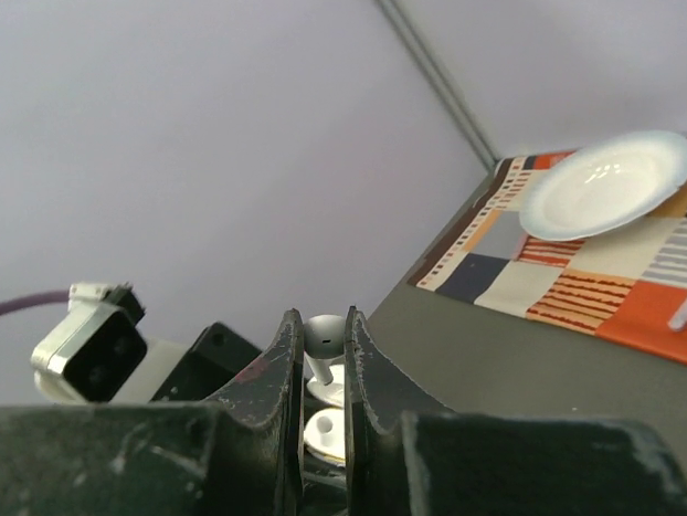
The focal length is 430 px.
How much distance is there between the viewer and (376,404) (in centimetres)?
7.5

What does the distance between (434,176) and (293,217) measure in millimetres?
309

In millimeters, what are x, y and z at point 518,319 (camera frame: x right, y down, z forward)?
(219, 77, 540)

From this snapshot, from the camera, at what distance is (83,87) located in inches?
23.46

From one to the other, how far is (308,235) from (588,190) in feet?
1.44

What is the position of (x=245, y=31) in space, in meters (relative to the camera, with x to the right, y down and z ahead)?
(-0.156, -0.361, 0.688)

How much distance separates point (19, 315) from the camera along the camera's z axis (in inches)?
22.70

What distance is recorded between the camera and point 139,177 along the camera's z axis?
639 millimetres

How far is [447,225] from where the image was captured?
32.65 inches

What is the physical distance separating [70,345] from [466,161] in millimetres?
835

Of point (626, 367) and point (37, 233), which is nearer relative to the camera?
point (626, 367)

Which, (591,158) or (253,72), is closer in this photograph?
(591,158)

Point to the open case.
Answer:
[325,430]

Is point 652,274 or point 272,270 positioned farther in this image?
point 272,270

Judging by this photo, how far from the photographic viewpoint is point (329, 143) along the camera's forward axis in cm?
76.6

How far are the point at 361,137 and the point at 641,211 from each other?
46.2 centimetres

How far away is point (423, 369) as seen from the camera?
23.14 inches

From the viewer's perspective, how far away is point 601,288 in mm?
487
